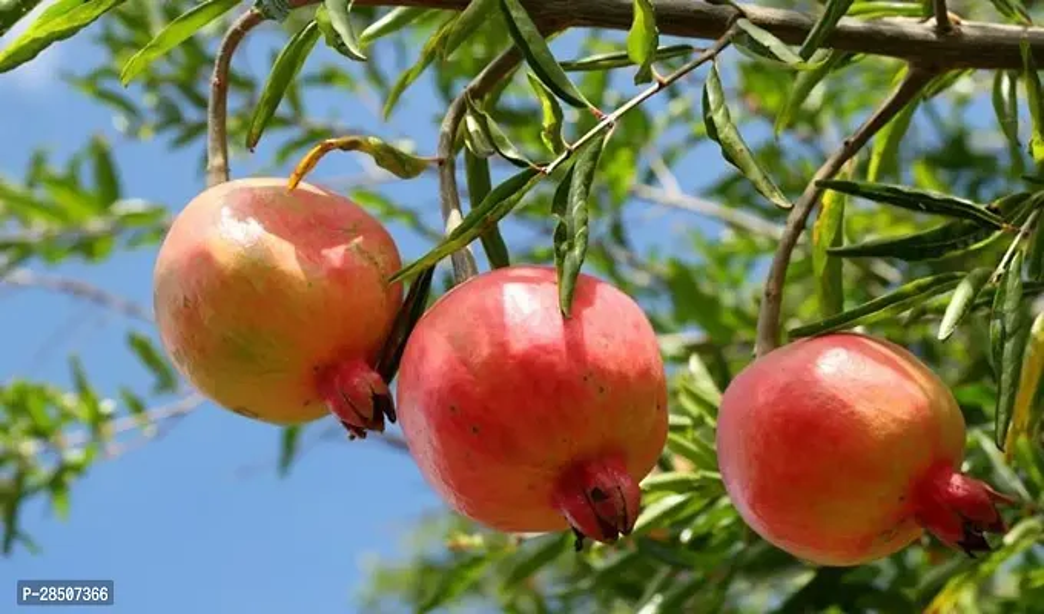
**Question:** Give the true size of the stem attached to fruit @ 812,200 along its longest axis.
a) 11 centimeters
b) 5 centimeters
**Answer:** a) 11 centimeters

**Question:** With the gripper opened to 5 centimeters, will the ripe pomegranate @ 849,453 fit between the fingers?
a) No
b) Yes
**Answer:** a) No

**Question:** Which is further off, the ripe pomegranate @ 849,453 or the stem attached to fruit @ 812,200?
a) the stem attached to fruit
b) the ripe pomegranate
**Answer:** a) the stem attached to fruit

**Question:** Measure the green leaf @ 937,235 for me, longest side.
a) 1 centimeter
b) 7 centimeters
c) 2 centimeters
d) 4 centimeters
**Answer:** b) 7 centimeters

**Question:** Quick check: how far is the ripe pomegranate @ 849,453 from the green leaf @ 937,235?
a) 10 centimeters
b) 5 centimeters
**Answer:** a) 10 centimeters

